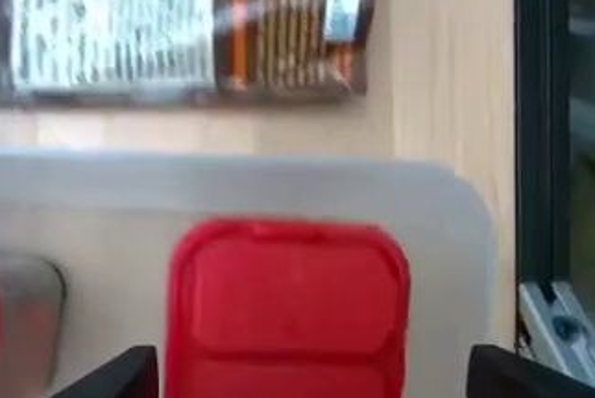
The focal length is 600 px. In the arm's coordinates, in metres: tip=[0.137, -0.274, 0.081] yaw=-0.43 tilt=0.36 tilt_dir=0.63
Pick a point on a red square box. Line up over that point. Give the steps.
Red square box: at (285, 378)
Going straight down, the gripper lands at: (303, 373)
Offset right in the picture ≈ -0.003 m
Offset up in the picture ≈ 0.000 m
Picture right, in the arm's axes = (cos(yaw), sin(yaw)) = (cos(-0.43), sin(-0.43)) = (0.909, -0.417)
Picture up, in the arm's axes = (-sin(yaw), cos(yaw)) = (0.417, 0.909)
Move = offset right × picture right + offset up × picture up = -0.003 × (0.909, -0.417) + 0.000 × (0.417, 0.909) = (-0.003, 0.001) m
Goal = tip + move = (0.137, -0.274) + (-0.003, 0.001) = (0.134, -0.273) m
Distance to move = √((-0.003)² + 0.001²) = 0.003 m
Already lined up (within 0.02 m)? 0.003 < 0.02, so yes
